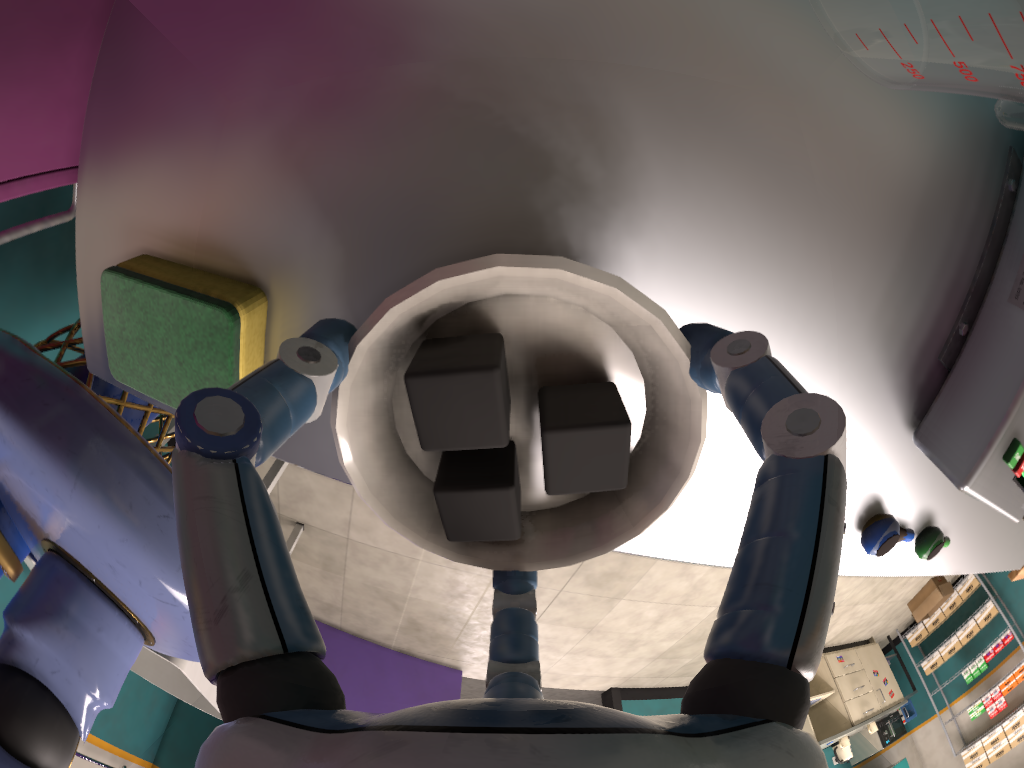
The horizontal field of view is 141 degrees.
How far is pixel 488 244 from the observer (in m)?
0.159

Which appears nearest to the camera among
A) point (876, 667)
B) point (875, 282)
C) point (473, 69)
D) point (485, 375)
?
point (485, 375)

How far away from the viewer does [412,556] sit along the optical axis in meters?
1.530

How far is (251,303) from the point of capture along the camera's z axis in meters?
0.155

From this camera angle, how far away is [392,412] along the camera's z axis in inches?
5.55

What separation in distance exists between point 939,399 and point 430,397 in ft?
1.069

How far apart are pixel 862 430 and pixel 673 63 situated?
241mm

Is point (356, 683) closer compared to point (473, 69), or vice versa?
point (473, 69)

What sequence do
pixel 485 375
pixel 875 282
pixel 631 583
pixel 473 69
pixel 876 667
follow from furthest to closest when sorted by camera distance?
pixel 876 667
pixel 631 583
pixel 875 282
pixel 473 69
pixel 485 375

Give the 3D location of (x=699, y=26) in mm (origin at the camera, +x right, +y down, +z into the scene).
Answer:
(76, -144, 111)

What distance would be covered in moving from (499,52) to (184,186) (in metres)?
0.157

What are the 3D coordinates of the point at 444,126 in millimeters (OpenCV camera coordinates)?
(-26, -99, 137)

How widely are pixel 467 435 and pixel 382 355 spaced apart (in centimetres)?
3.5

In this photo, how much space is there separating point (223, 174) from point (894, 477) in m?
0.473

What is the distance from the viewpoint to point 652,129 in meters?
0.135

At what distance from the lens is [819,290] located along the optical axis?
163mm

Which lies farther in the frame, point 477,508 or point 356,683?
point 356,683

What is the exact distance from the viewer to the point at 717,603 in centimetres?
174.5

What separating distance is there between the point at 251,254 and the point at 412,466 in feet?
0.401

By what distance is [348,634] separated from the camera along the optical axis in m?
1.880

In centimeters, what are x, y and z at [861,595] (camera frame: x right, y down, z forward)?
(246.9, 149.4, 192.6)

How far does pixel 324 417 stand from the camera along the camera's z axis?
0.199 meters

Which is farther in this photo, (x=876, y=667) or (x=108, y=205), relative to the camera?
(x=876, y=667)
